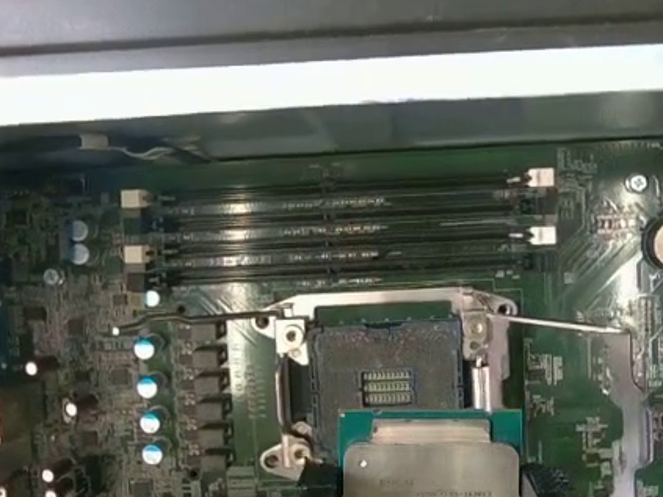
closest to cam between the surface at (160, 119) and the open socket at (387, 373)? surface at (160, 119)
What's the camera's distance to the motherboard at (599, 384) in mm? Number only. 234
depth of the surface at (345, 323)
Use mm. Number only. 242
